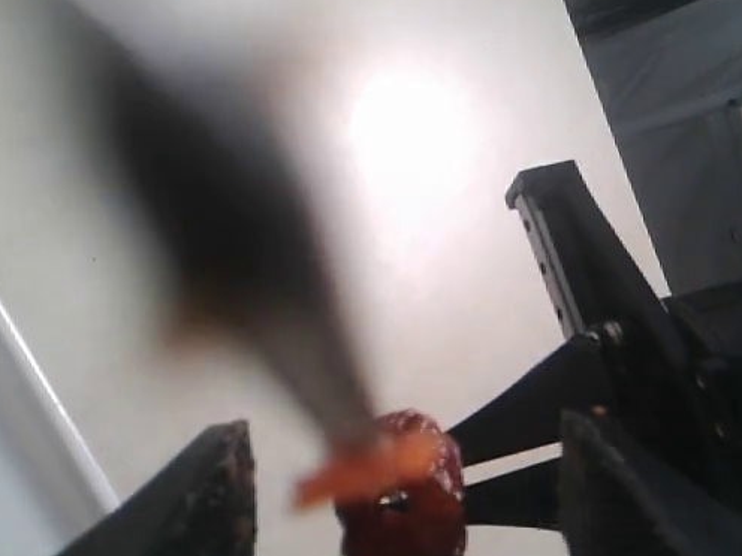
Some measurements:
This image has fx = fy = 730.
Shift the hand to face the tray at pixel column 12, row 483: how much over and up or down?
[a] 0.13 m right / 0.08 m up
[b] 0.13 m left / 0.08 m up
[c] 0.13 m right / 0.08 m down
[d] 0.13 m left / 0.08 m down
d
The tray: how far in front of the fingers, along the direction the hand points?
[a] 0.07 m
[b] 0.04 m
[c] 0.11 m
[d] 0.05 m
c
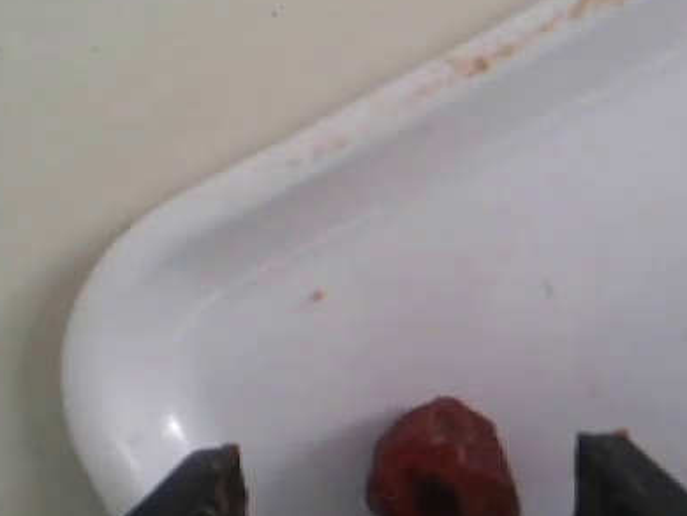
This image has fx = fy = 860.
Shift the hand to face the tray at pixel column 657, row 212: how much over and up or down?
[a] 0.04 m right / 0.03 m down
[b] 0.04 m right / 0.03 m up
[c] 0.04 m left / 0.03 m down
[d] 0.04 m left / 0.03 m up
b
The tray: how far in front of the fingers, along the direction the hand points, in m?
0.04 m
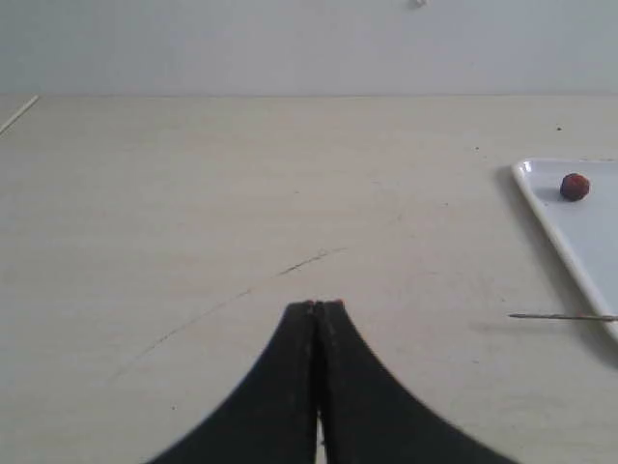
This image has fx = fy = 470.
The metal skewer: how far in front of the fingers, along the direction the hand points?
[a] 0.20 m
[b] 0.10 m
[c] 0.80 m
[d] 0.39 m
a
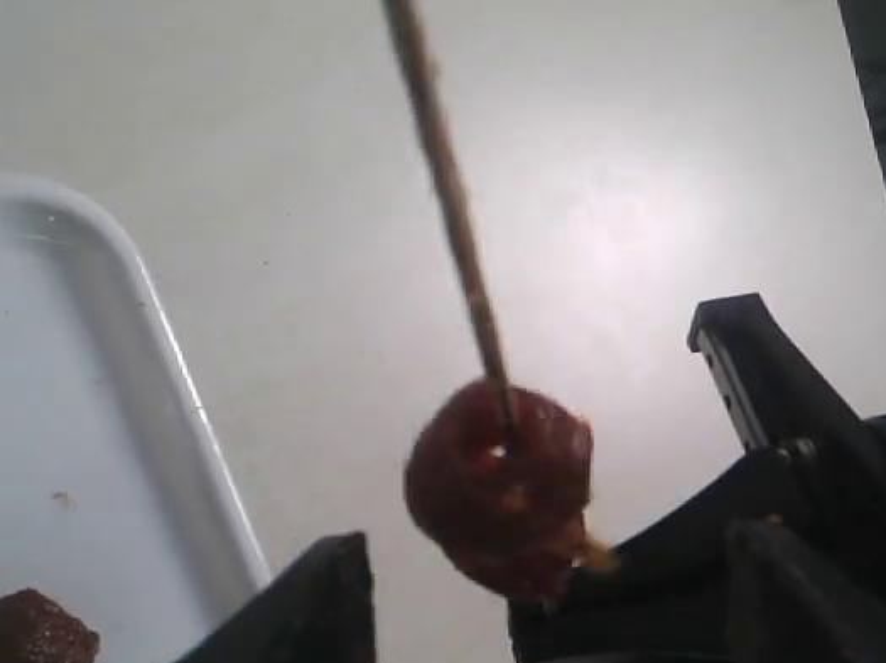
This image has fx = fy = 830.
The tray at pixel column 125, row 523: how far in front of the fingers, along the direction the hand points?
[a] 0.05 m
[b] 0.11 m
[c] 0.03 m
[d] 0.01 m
b
